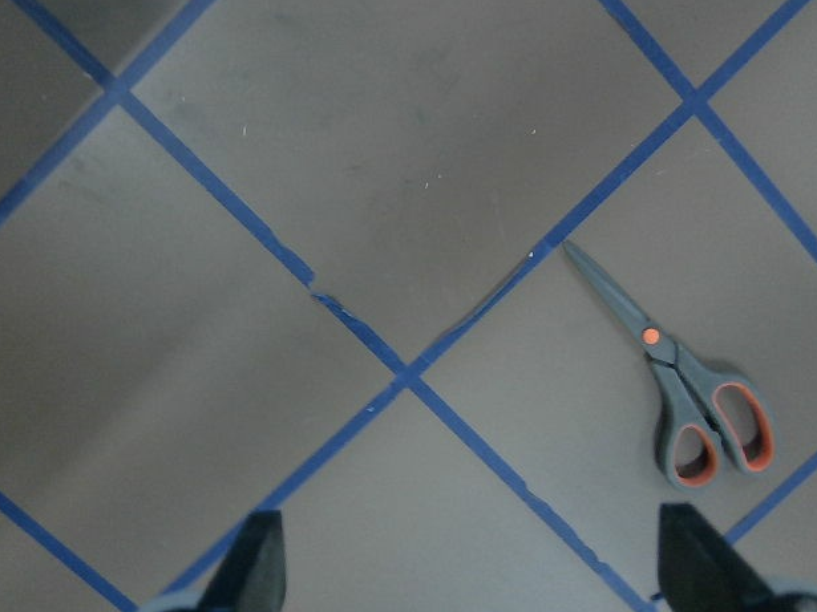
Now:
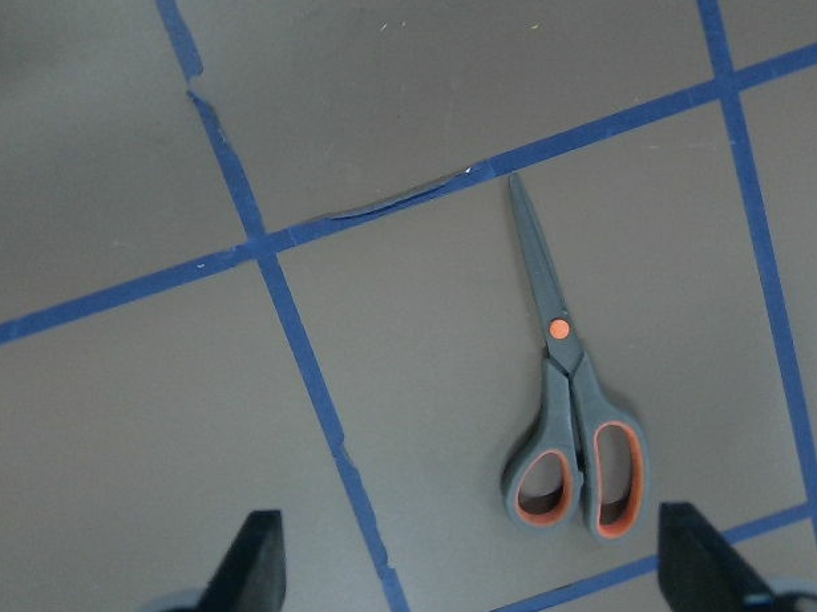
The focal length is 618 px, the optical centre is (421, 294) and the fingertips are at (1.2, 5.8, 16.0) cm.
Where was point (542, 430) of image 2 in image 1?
[672, 414]
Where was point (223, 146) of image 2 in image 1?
[351, 320]
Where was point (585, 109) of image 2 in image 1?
[596, 170]
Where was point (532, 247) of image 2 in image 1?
[602, 286]
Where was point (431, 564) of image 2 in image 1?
[631, 547]
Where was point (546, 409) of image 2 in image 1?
[668, 398]
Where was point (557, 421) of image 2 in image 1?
[680, 403]
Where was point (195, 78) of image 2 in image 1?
[312, 283]
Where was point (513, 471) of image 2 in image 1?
[663, 453]
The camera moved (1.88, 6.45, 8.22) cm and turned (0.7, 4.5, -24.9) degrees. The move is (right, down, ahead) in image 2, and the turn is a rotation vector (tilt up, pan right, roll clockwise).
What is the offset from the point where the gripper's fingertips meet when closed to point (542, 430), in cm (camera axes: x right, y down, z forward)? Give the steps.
Same point in image 1: (672, 414)
Lens distortion: small
With the camera's turn undone = (672, 414) rotated by (-0.7, -4.5, 24.9) degrees = (546, 501)
Disparity in y = 501 - 430 = 71 px
Pixels from centre = 501 - 294 = 207 px
Depth = (focal length * move down - pixels from centre * move ahead) / disparity = (618 * 6.45 - 207 * 8.22) / 71 = (3986.1 - 1701.54) / 71 = 2284.56 / 71 = 32.2 cm
Right of the camera = (x - centre x) * depth / focal length = (542 - 421) * 32.2 / 618 = 6.3 cm
Down from the camera = (y - centre y) * depth / focal length = (430 - 294) * 32.2 / 618 = 7.1 cm
From the fingertips = (right, down, depth) - fingertips = (6.3, 7.1, 32.2) - (1.2, 5.8, 16.0) = (5.1, 1.3, 16.2) cm
Between the fingers? no
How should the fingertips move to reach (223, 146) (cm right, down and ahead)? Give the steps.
Same point in image 1: (351, 320)
Lens distortion: small
With the camera's turn undone = (351, 320) rotated by (-0.7, -4.5, 24.9) degrees = (297, 285)
Disparity in y = 285 - 146 = 139 px
Pixels from centre = 285 - 294 = -9 px
Depth = (focal length * move down - pixels from centre * move ahead) / disparity = (618 * 6.45 - (-9) * 8.22) / 139 = (3986.1 - (-73.98)) / 139 = 4060.08 / 139 = 29.2 cm
Right of the camera = (x - centre x) * depth / focal length = (223 - 421) * 29.2 / 618 = -9.4 cm
Down from the camera = (y - centre y) * depth / focal length = (146 - 294) * 29.2 / 618 = -7.0 cm
From the fingertips = (right, down, depth) - fingertips = (-9.4, -7.0, 29.2) - (1.2, 5.8, 16.0) = (-10.6, -12.8, 13.2) cm
Between the fingers? no
